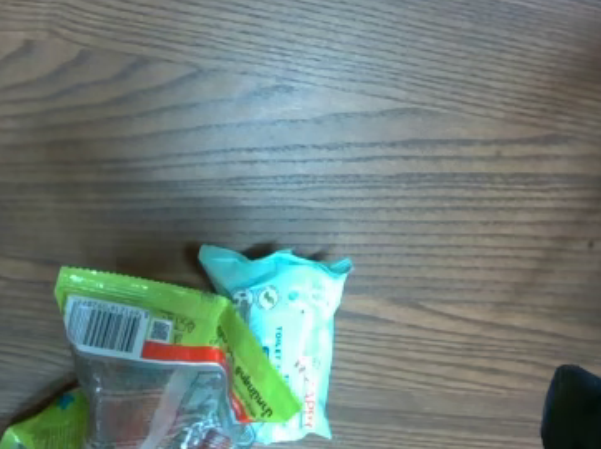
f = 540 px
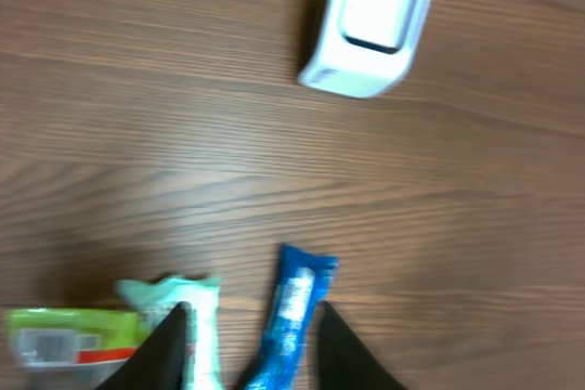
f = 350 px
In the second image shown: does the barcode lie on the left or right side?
left
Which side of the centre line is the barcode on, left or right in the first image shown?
left
